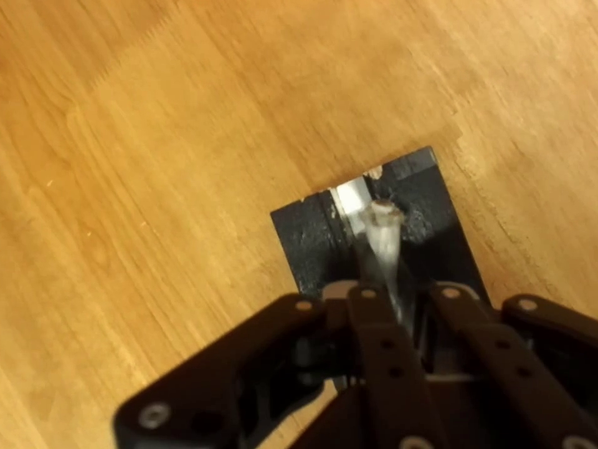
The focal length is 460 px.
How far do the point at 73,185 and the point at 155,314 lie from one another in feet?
0.299

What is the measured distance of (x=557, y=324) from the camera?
112 mm

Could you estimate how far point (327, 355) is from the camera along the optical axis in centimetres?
12.2

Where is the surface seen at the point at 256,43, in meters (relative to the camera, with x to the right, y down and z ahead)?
(-0.022, -0.095, 0.241)

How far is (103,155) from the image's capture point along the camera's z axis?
10.48 inches

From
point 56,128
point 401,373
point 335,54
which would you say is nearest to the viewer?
point 401,373

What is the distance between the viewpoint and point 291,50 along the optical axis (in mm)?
237

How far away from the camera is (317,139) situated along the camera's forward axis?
0.776 feet

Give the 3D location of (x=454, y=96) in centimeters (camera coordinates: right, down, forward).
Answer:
(7.5, -6.1, 22.0)

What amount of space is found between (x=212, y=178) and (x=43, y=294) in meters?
0.132

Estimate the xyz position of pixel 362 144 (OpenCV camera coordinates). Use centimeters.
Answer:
(3.2, -4.0, 23.2)

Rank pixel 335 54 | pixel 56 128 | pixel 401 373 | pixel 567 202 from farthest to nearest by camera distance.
pixel 56 128, pixel 335 54, pixel 567 202, pixel 401 373

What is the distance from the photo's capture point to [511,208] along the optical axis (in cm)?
21.7

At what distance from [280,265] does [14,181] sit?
17.5 cm

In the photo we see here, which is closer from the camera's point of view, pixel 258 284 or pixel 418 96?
pixel 418 96

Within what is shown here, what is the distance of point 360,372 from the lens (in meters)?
0.091

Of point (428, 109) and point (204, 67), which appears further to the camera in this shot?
point (204, 67)

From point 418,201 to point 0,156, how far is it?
0.838ft

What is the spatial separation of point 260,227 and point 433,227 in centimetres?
10.3

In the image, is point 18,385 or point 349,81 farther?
point 18,385

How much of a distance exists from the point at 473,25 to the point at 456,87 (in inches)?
1.16

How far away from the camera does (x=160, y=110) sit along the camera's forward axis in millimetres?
256

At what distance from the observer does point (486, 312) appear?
4.72 inches
